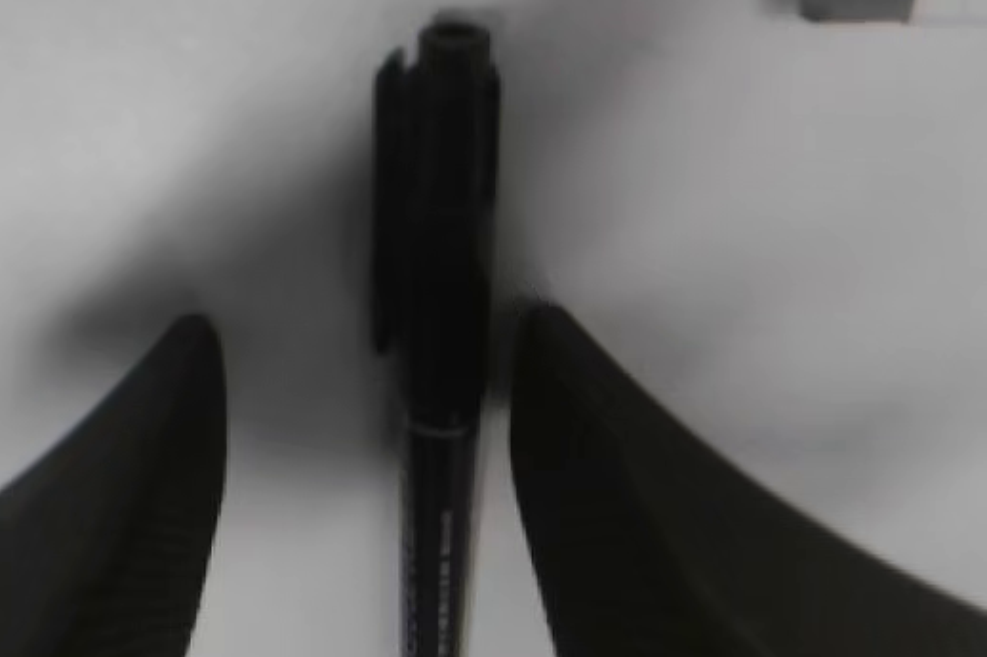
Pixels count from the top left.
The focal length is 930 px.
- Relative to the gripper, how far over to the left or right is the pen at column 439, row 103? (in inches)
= right 0.3
